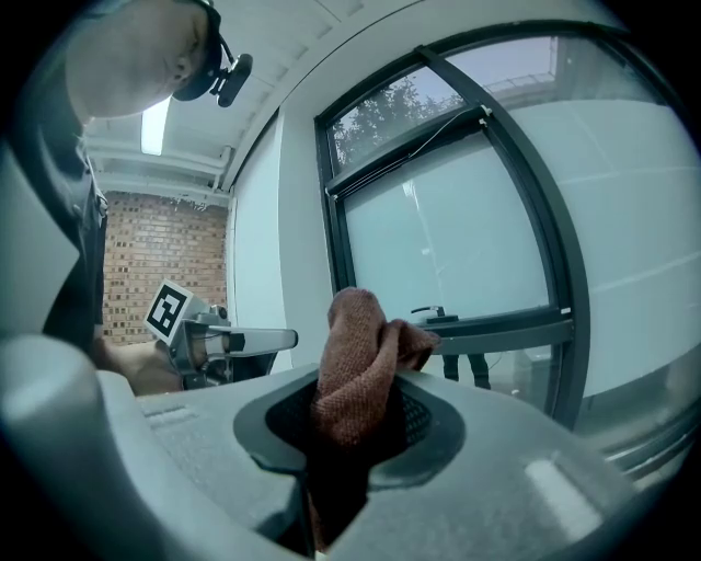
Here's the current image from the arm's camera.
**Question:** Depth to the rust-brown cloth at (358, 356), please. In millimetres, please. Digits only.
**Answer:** 76

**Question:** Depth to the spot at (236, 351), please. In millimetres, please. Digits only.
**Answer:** 160

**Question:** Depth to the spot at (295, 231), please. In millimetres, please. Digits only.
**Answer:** 723

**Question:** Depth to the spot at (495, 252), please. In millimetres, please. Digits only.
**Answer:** 474

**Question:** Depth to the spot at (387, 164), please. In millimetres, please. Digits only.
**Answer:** 700

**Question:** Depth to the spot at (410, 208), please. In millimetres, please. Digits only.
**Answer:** 669

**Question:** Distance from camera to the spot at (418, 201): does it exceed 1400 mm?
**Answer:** No.

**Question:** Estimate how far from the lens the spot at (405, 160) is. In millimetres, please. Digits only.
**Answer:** 656

